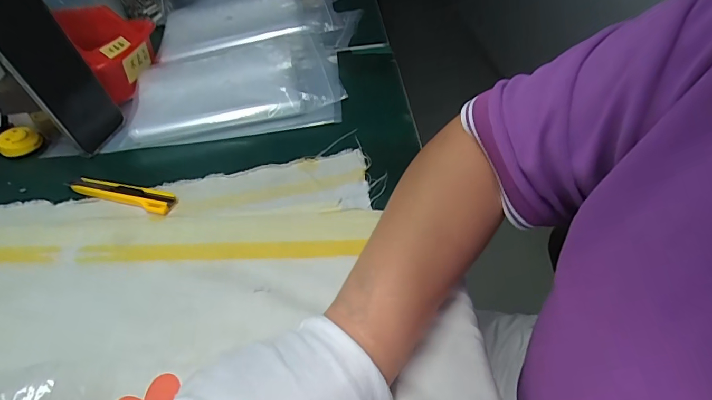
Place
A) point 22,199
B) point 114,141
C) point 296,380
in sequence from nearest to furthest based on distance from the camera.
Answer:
point 296,380
point 22,199
point 114,141

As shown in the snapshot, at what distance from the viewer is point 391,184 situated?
15.31 inches

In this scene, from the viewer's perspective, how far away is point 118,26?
0.568 m

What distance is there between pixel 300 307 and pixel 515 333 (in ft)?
0.892

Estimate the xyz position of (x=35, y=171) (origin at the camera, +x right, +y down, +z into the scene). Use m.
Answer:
(-0.344, -0.030, 0.449)

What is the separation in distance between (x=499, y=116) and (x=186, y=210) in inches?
10.81

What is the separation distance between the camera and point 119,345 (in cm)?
28.2

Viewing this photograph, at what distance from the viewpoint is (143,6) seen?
29.76 inches

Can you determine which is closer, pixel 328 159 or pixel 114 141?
pixel 328 159

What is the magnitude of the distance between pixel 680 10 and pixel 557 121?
0.073m

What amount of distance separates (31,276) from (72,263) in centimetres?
3.0

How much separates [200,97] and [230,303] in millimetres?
294

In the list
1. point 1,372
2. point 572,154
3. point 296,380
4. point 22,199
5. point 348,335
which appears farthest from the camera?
point 22,199

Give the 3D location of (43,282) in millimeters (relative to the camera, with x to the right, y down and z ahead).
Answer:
(-248, 65, 331)

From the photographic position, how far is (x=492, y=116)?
0.957 feet

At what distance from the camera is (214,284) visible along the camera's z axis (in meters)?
0.315

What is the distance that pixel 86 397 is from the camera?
25.3cm

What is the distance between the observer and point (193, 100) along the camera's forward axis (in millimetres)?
499

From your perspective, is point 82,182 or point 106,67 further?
point 106,67

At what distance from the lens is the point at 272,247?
338 mm

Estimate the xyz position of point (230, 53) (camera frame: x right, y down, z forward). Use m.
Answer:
(-0.166, -0.195, 0.561)

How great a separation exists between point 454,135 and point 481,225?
7.5 cm

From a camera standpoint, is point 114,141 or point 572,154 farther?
point 114,141
